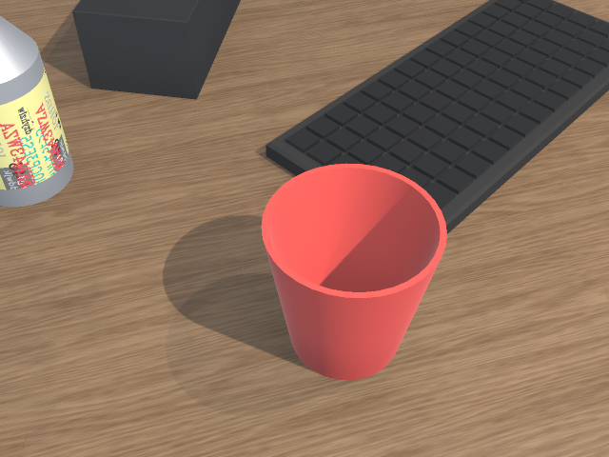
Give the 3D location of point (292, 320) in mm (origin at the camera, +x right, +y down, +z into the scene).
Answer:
(-6, 44, 338)

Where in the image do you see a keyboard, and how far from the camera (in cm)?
(463,103), 49.7 cm

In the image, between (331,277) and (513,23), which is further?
(513,23)

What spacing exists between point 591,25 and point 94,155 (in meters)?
0.401

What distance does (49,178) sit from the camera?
44.5 centimetres

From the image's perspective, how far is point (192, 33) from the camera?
0.494 m

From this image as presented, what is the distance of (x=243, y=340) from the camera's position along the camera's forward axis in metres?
0.380

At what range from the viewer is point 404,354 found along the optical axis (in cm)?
37.4

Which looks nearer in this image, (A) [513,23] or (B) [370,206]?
(B) [370,206]

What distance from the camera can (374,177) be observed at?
1.150 ft

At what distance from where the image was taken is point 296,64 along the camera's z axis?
0.558 m

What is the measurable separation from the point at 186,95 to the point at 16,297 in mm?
199

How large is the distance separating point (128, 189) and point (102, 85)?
114 millimetres

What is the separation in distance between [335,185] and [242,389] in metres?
0.113

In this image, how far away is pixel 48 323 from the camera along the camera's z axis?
386 millimetres

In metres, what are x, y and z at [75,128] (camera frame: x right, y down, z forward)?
(-0.161, -0.071, 0.501)

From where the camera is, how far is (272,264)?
31.4 centimetres

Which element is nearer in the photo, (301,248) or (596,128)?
(301,248)
